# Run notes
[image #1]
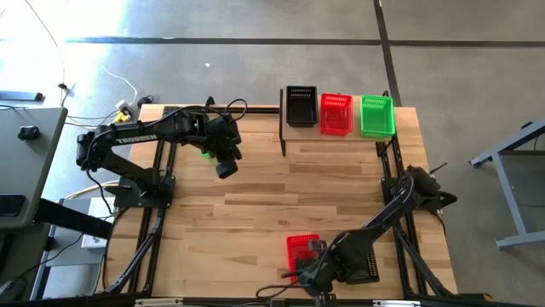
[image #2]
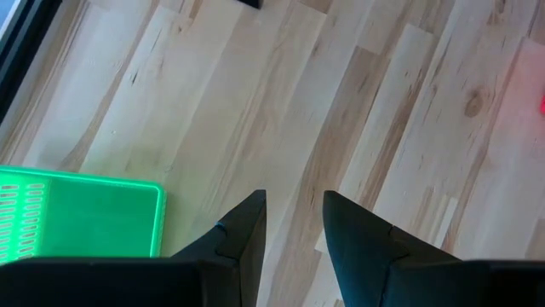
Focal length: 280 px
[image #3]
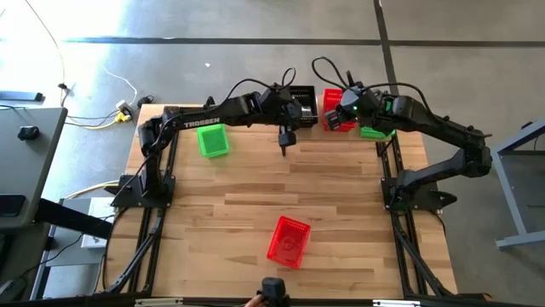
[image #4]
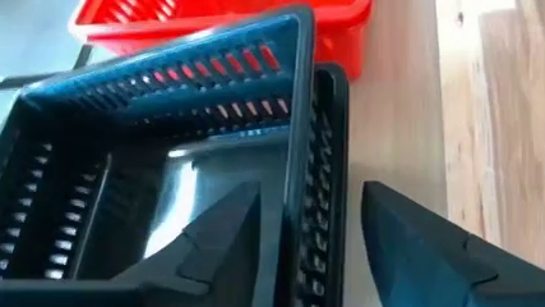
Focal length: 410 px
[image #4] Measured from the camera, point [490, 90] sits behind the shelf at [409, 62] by 13 centimeters.
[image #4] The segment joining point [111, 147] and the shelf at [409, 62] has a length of 16 centimeters.
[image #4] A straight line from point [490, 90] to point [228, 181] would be 26 centimeters long.
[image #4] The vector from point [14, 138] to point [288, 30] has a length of 14 centimeters.
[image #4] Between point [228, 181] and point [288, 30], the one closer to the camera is point [288, 30].
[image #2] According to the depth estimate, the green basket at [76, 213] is 29 centimeters from the camera.
